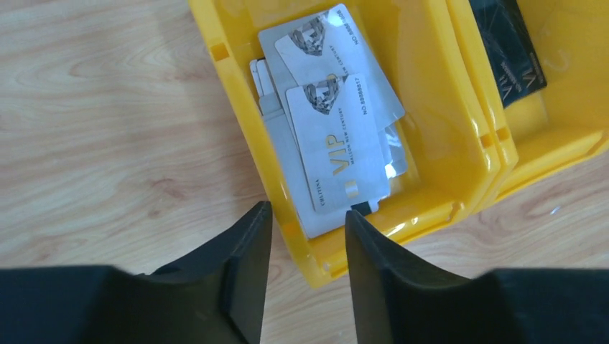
Does the thin card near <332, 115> have a width smaller than 0.04m? Yes or no? No.
For the yellow bin near <451, 140>, the stationary target, which direction must the thin card be moved horizontally in the image? right
